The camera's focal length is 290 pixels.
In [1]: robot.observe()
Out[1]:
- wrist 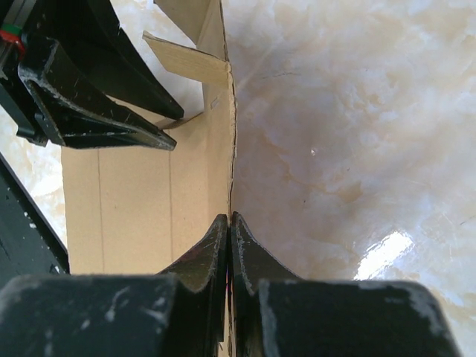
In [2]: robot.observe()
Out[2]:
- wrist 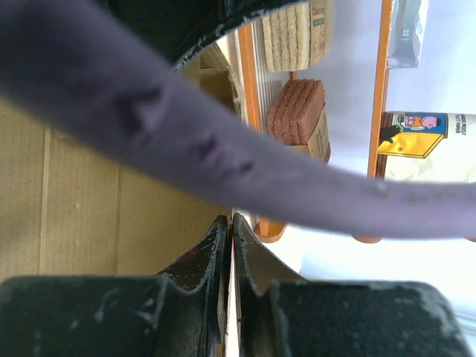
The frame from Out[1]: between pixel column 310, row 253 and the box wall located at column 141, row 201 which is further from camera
box wall located at column 141, row 201
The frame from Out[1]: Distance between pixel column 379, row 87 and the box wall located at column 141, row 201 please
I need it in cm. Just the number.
24.0
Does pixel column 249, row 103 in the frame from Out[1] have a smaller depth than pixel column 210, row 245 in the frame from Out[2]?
no
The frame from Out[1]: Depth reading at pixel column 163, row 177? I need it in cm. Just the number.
28.8
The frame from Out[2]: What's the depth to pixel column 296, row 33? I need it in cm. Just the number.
34.2
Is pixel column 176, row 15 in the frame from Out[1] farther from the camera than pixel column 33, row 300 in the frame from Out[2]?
yes
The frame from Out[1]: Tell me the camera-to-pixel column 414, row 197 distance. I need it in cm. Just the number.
21.8
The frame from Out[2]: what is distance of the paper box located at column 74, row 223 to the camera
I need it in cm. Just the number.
20.6
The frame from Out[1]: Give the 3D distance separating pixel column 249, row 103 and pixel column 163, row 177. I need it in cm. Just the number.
11.0
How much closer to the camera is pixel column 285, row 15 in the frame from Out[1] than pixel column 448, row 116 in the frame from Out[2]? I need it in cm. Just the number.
10.2
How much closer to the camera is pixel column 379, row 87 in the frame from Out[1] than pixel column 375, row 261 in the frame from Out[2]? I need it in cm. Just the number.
45.4
